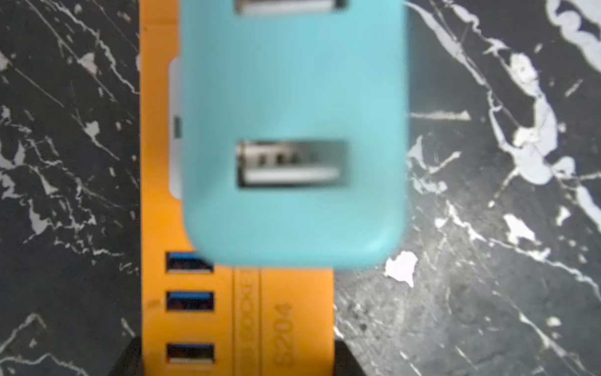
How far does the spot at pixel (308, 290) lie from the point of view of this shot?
Approximately 8.1 cm
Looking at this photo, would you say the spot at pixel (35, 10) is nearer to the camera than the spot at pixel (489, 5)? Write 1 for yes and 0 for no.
1
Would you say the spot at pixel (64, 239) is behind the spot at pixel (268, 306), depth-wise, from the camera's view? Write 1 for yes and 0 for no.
1
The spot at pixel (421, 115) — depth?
Approximately 11.5 cm
